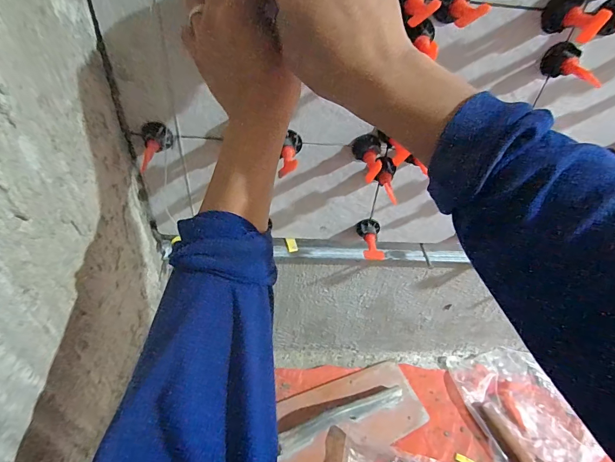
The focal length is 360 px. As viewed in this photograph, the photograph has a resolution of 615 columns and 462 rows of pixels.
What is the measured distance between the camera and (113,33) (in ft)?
1.05

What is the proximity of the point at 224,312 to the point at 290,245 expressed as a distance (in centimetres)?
26.3

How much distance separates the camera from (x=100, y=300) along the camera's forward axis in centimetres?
34.5

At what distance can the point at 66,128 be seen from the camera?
282mm

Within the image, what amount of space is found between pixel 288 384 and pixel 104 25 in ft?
2.15

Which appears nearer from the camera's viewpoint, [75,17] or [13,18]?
[13,18]

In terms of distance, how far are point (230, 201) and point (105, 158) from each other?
0.526 ft

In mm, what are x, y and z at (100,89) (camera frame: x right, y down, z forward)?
(-188, -129, 331)

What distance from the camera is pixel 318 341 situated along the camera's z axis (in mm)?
756

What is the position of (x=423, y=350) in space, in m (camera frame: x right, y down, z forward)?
(0.254, 0.259, 0.781)

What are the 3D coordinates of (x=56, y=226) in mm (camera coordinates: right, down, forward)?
(-188, -4, 275)

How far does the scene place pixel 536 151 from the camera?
0.590 ft

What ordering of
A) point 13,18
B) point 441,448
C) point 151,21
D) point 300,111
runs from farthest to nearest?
point 441,448
point 300,111
point 151,21
point 13,18

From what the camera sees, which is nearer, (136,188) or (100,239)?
(100,239)

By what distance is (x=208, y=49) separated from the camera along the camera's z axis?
0.882 ft

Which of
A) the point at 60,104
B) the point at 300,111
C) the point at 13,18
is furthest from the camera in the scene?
the point at 300,111

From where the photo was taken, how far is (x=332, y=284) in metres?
0.62

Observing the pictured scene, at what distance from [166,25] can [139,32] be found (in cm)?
2.4

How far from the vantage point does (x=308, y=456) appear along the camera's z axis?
0.64m

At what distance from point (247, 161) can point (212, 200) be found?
39mm

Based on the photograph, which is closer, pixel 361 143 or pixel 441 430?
pixel 361 143

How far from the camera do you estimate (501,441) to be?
2.201ft

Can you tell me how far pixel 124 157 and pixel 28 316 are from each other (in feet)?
0.61
